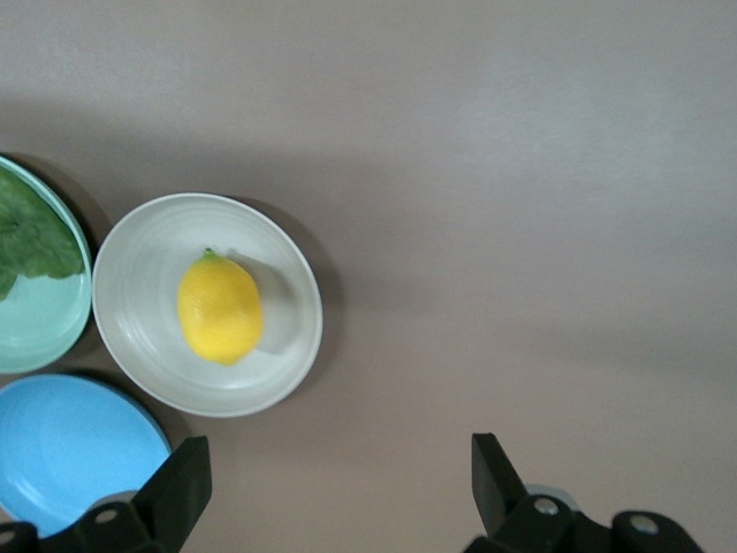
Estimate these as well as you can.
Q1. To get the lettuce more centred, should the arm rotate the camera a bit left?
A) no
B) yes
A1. B

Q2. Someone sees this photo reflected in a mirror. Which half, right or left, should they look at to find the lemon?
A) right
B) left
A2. A

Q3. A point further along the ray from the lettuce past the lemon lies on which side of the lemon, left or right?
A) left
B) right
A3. B

